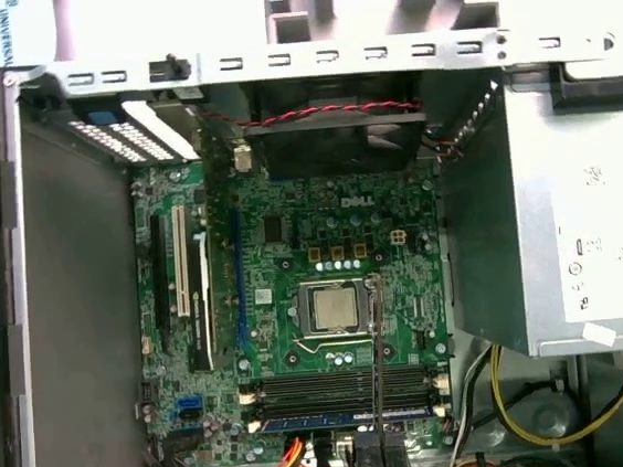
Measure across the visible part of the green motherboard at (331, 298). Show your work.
True size ≈ 24.2 cm
Endpoints: (140, 305), (444, 294)
Apparent size = √((444 − 140)² + (305 − 294)²) = 304 px
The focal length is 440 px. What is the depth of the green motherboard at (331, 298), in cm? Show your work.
Depth = focal length × true size / apparent size = 440 × 24.2 / 304 = 35.0 cm
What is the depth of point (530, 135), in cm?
21.4
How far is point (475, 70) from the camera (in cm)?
20.5
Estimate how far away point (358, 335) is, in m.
0.345
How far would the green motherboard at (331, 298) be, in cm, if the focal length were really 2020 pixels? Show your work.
Depth = focal length × true size / apparent size = 2020 × 24.2 / 304 = 160.8 cm
